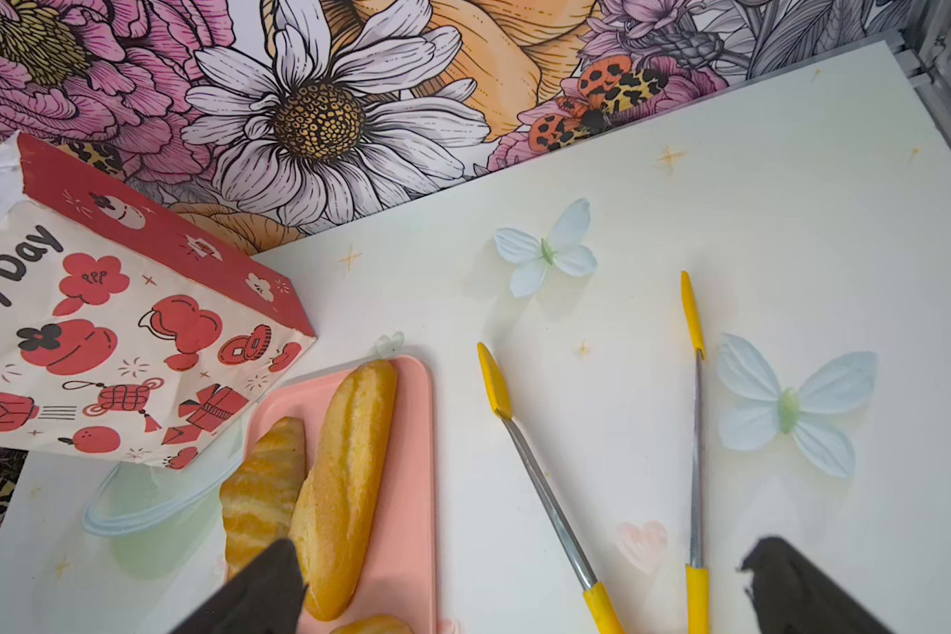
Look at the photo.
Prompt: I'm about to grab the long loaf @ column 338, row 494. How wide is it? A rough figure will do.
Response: Approx. 6 centimetres.

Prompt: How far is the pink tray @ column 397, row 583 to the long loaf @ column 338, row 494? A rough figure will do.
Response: Approx. 8 centimetres.

